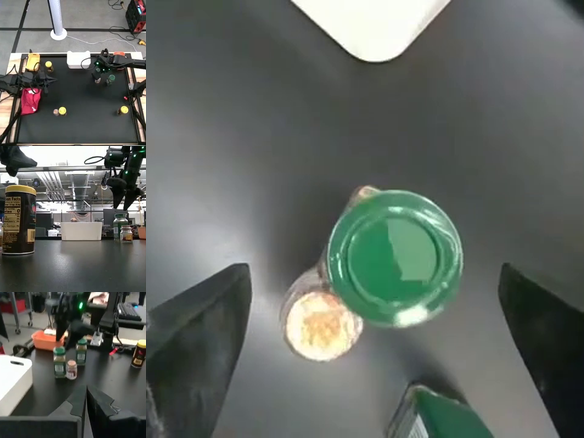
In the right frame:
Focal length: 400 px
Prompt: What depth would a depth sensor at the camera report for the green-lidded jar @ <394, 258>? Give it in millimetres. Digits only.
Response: 126

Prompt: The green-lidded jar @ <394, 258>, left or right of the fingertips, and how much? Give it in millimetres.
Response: 5 to the right

